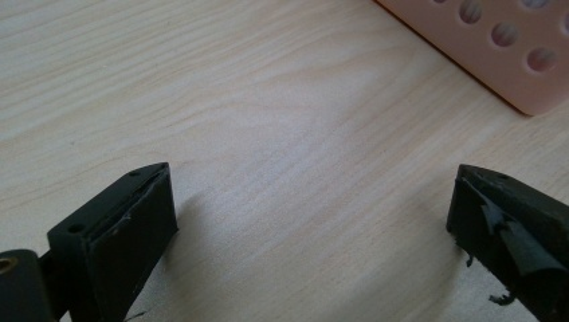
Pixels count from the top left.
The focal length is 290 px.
(1) What depth does the camera see the point at (377, 133) at?
Solution: 15.3 centimetres
(2) Please tell me the depth of the point at (11, 114) as seen from the camera.
Solution: 15.8 centimetres
(3) Say how far the point at (226, 164) is from the point at (11, 114).
Solution: 12.4 centimetres
(4) Are the camera and the point at (322, 236) separated by more than 20 centimetres? Reply YES or NO.
Solution: NO
